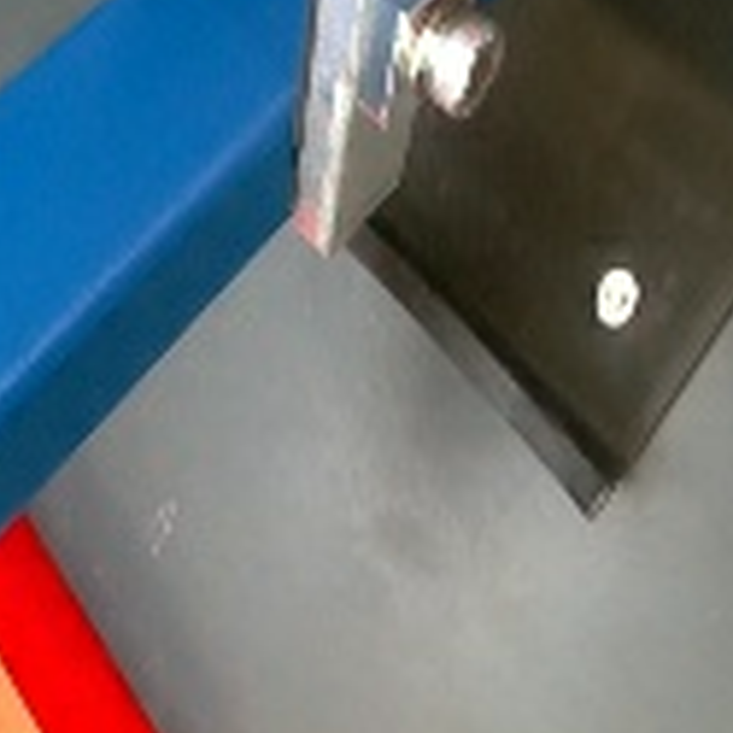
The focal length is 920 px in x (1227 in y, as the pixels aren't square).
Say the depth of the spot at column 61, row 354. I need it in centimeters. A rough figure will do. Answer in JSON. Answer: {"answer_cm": 11}
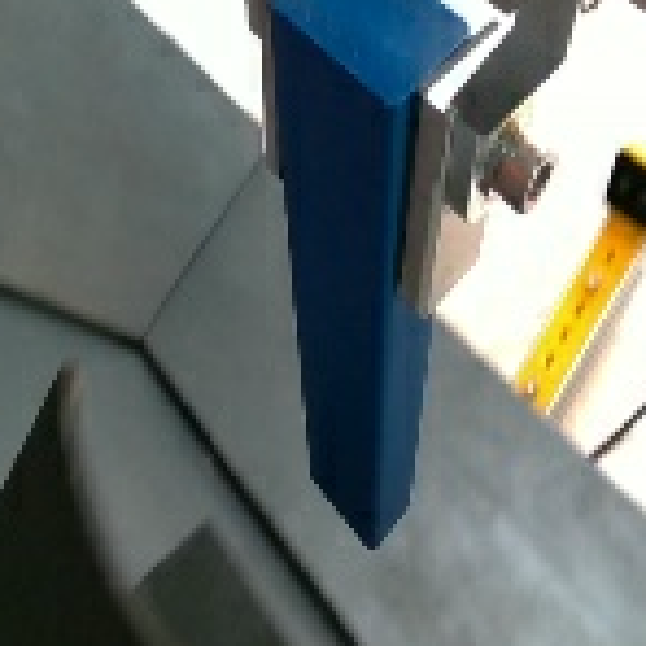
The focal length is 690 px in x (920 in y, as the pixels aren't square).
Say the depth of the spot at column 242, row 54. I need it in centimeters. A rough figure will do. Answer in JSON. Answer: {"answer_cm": 85}
